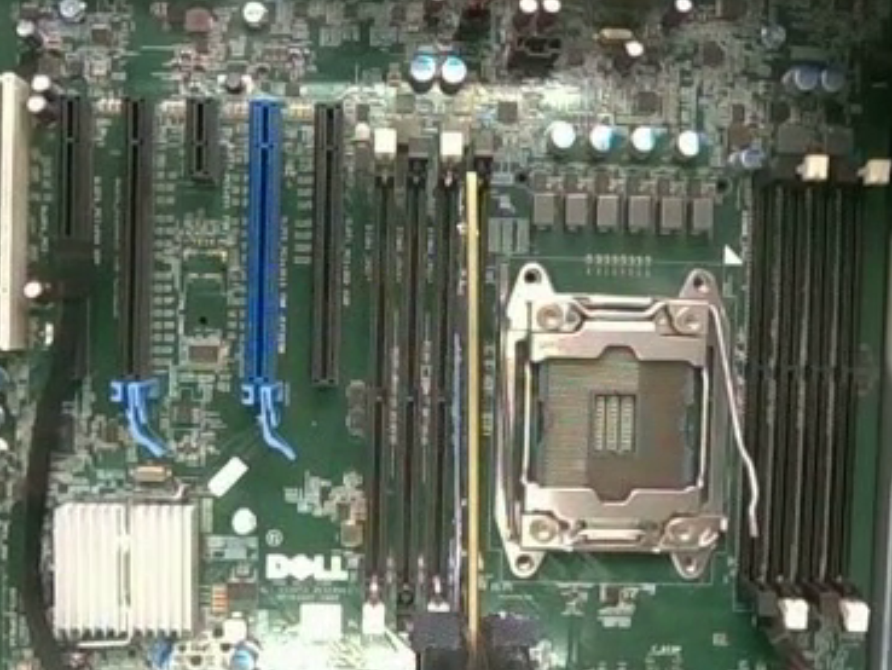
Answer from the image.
Question: Scanning upward from the bottom edge of the image, which of the finned silver heatsink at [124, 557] or the processor socket do you hit first?
Answer: the finned silver heatsink

Question: Shifting the finned silver heatsink which way, right or left in the camera view, would widen the horizontal gap between it and the processor socket?
Answer: left

Question: In the camera's view, which way would the finned silver heatsink need to slide to line up with the processor socket: left or right?
Answer: right

Question: In a per-half count of items, which half's total, left or right, does the motherboard at [296, 431] not add to?
Answer: right

Question: Of two statements, 'the motherboard at [296, 431] is left of the centre' and 'the motherboard at [296, 431] is right of the centre', which is false, the second or the first?
Answer: the second

